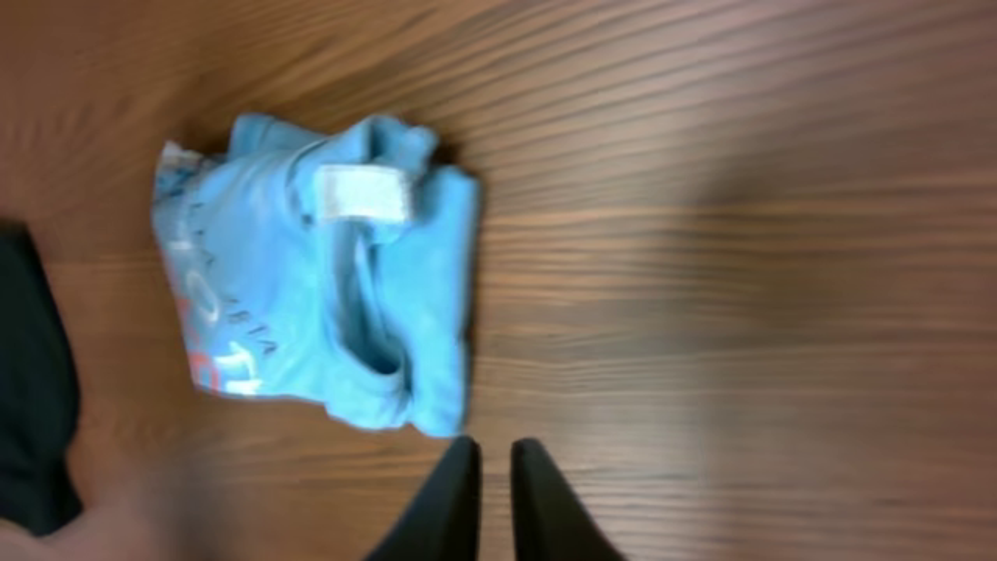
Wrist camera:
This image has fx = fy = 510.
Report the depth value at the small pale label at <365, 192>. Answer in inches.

10 in.

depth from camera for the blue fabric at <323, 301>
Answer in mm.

301 mm.

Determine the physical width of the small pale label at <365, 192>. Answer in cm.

3 cm.

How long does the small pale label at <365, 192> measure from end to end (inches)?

2 in.

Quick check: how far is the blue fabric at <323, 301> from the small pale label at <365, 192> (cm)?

8 cm.

